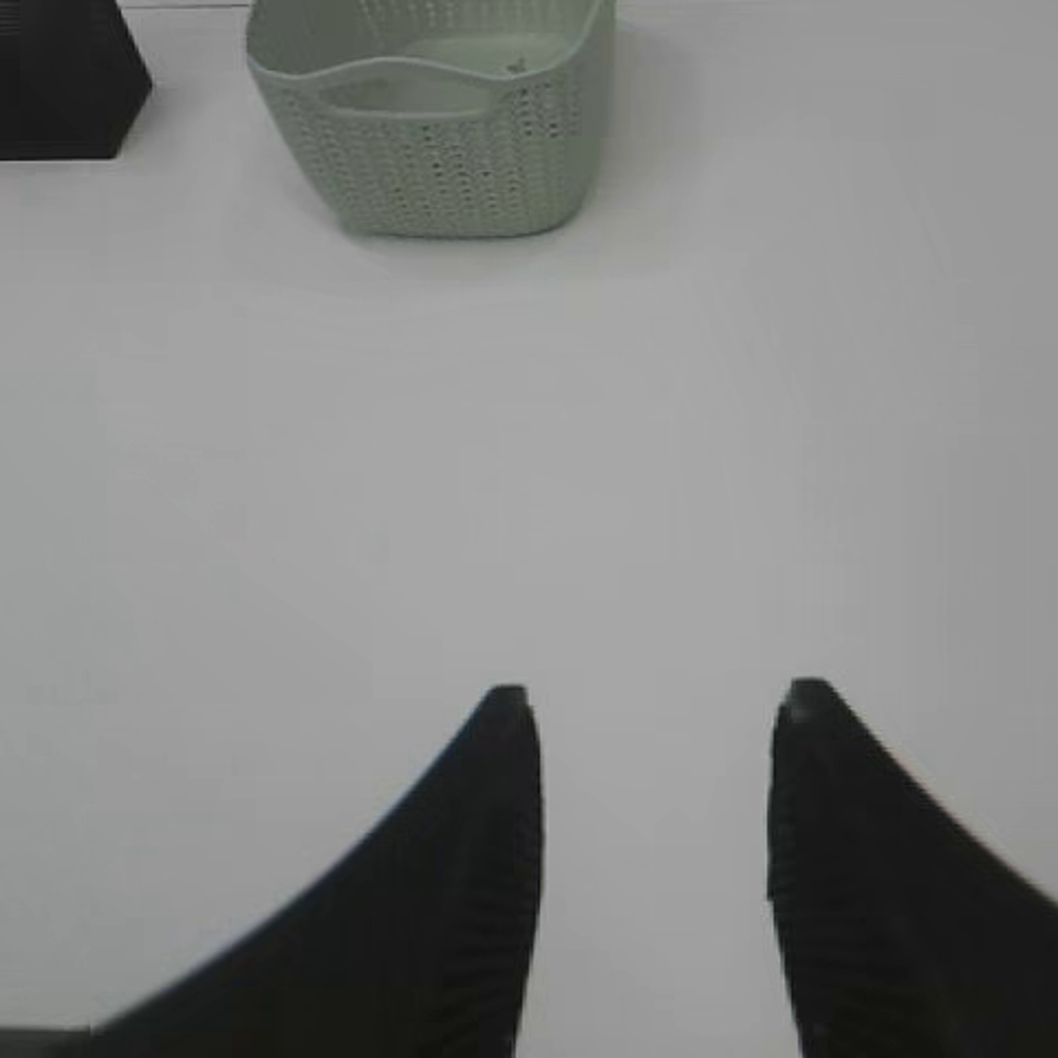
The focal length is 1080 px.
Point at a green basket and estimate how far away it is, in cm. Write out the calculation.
Pixel: (437, 144)
Opposite edges: (274, 120), (607, 120)
Apparent size = 607 - 274 = 333 px
Actual size ≈ 14.5 cm
Distance from the camera = focal length × actual size / apparent size = 1080 × 14.5 / 333 = 47.0 cm
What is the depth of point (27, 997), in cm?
31.7
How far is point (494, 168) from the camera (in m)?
0.477
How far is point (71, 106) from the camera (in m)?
0.546
